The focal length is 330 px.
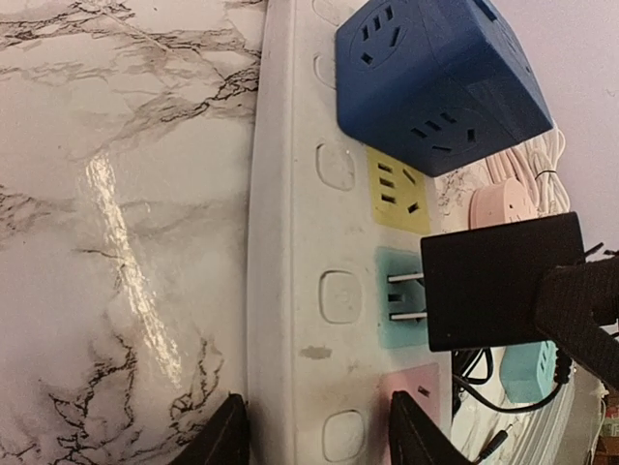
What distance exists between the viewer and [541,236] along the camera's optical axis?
75mm

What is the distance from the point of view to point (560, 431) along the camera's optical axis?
28.8 centimetres

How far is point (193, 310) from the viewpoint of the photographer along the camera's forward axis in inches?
3.79

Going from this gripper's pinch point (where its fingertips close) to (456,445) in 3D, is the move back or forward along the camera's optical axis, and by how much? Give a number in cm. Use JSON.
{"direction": "forward", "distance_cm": 6.5}

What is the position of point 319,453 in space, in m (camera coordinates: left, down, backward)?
(-0.001, 0.060, -0.078)

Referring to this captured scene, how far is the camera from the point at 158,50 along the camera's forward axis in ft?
0.347

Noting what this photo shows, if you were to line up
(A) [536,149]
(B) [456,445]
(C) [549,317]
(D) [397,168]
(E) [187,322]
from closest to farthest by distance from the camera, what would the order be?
1. (C) [549,317]
2. (E) [187,322]
3. (D) [397,168]
4. (B) [456,445]
5. (A) [536,149]

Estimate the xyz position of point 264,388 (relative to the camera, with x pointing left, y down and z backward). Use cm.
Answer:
(1.4, 4.2, -8.5)

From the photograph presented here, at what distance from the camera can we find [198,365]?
0.093 meters

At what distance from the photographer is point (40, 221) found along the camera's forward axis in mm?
73

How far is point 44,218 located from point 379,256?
0.107 meters

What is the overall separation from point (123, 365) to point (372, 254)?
0.279 feet

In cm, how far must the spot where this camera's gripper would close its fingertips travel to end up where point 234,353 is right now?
3.3

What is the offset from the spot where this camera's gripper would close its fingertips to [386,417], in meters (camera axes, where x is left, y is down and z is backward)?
(-0.022, 0.004, -0.001)

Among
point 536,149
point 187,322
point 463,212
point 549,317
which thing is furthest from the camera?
point 536,149

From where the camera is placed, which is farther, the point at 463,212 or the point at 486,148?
the point at 463,212

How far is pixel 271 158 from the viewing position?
10.1 cm

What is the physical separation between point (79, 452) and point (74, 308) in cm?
4.3

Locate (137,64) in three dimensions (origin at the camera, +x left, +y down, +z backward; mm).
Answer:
(68, -66, -100)

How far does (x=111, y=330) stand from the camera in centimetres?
8.0

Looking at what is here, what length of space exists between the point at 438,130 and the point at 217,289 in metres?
0.092

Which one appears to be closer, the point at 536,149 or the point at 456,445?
the point at 456,445

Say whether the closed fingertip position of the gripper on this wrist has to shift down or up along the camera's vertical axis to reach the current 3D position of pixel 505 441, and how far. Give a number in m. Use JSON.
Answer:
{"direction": "down", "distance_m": 0.108}

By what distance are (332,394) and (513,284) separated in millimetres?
59

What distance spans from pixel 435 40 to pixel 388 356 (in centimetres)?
9.9

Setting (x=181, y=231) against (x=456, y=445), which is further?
(x=456, y=445)

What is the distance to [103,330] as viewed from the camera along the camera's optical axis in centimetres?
7.8
